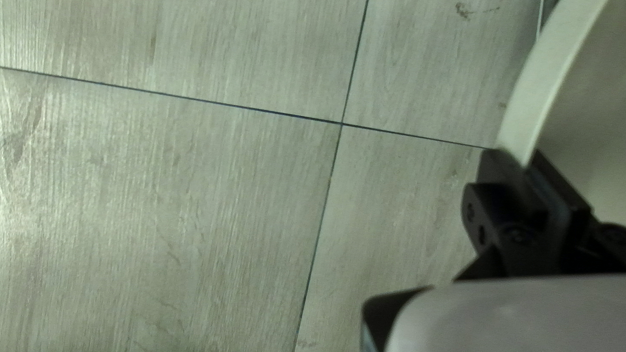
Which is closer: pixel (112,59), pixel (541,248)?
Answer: Closer: pixel (541,248)
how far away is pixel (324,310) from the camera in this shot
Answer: I'd say 20.0 inches.
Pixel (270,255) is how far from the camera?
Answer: It's 18.6 inches away.
